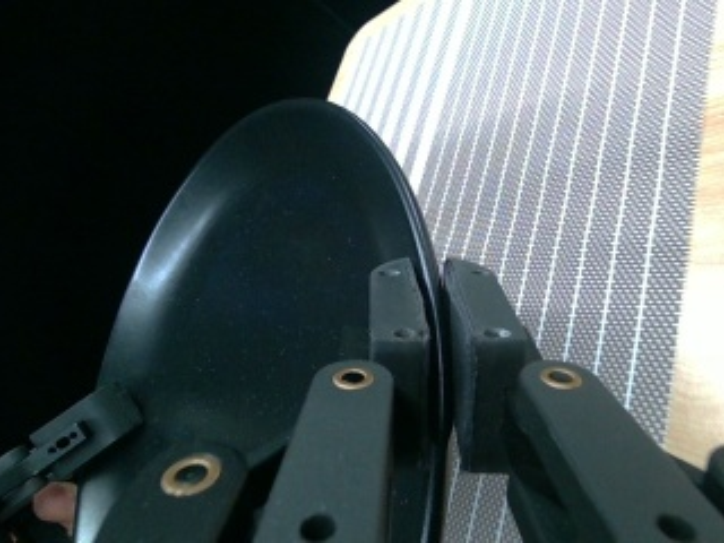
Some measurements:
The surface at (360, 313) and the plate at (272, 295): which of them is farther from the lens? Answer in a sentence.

The plate at (272, 295) lies farther out.

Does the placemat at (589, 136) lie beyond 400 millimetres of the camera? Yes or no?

No.

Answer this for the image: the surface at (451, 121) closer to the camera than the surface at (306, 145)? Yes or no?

No.

